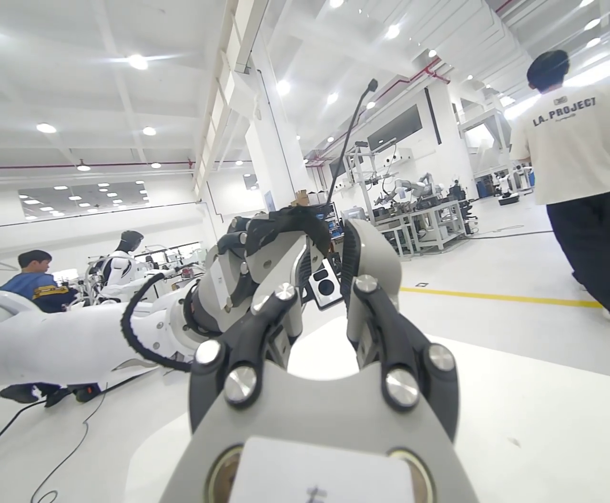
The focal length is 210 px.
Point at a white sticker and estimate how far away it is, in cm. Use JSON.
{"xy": [276, 470], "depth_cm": 4.2}
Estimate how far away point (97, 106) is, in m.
3.723
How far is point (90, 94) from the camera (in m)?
3.473
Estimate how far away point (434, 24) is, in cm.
323.6
